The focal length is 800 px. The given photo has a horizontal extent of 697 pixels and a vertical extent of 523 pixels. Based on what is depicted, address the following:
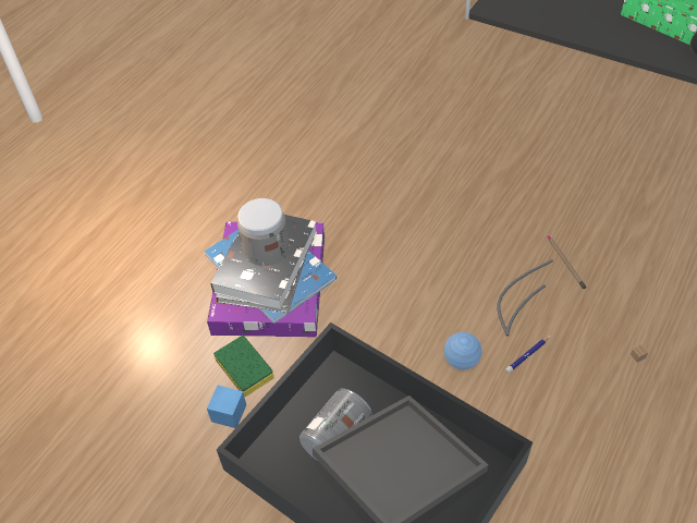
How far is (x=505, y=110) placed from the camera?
6.148ft

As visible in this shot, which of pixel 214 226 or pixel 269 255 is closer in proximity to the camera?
pixel 269 255

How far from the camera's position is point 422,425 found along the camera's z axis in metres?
1.32

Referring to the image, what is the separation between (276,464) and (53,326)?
20.83 inches

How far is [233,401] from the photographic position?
1.36 meters

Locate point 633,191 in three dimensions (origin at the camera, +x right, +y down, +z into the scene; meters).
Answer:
(0.602, -0.149, 1.696)

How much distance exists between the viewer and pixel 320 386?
1.42m

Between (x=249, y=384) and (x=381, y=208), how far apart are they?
1.634 ft

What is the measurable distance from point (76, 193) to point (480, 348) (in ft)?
3.10

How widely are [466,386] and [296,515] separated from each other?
1.245 feet

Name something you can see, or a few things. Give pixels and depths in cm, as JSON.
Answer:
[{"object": "jar", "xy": [263, 232], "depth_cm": 139.7}, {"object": "block", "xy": [227, 406], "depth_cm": 135.1}, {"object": "can", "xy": [334, 418], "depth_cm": 129.6}, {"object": "pencil", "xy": [526, 355], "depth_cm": 143.7}]

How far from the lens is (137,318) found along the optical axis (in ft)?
5.03

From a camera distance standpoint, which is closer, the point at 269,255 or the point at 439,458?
the point at 439,458

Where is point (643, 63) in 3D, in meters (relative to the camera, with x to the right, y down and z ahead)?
(0.713, -0.479, 1.942)

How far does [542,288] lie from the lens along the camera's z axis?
1538mm

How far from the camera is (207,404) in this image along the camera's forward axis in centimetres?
140.8

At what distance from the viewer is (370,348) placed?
1.38 metres

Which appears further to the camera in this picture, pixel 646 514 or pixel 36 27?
pixel 36 27
